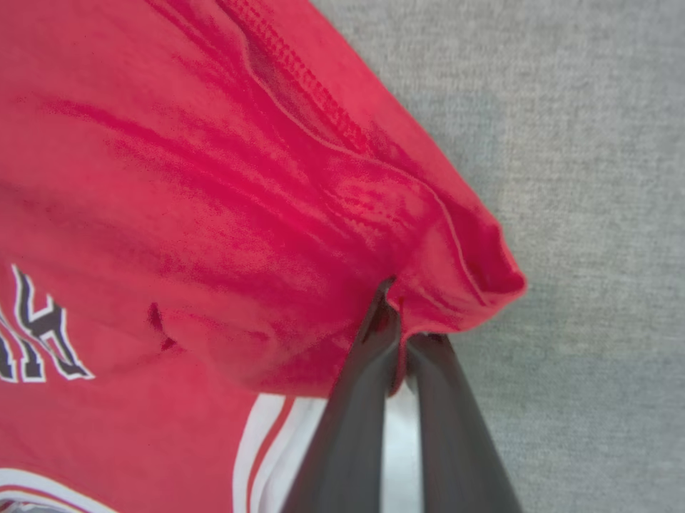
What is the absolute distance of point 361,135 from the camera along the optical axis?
0.094 metres

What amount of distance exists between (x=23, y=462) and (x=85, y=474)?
39mm

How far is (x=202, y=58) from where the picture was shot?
99mm

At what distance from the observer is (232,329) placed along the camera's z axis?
11.9 cm

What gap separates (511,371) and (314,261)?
7.2 centimetres

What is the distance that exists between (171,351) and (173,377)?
0.036 feet

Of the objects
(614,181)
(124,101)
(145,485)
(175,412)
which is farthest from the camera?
(145,485)

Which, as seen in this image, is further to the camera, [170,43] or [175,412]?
[175,412]

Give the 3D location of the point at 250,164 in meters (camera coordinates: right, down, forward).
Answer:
(-0.026, -0.026, 0.103)

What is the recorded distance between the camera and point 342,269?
105 millimetres

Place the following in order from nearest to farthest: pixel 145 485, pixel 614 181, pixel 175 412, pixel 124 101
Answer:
pixel 614 181
pixel 124 101
pixel 175 412
pixel 145 485

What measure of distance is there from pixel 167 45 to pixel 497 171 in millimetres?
97

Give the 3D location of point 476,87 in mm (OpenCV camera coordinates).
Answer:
(35, -44, 87)

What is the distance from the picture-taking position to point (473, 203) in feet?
0.297

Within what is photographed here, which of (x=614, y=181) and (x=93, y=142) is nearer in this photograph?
(x=614, y=181)

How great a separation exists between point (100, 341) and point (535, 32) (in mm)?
169

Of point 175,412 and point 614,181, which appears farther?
point 175,412

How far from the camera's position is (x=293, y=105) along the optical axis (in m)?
0.097

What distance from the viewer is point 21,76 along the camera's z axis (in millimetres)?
112

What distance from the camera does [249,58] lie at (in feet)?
0.314

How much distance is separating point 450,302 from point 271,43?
84mm

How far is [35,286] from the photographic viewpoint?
5.23 inches

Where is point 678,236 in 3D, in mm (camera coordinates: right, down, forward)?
(92, -6, 84)
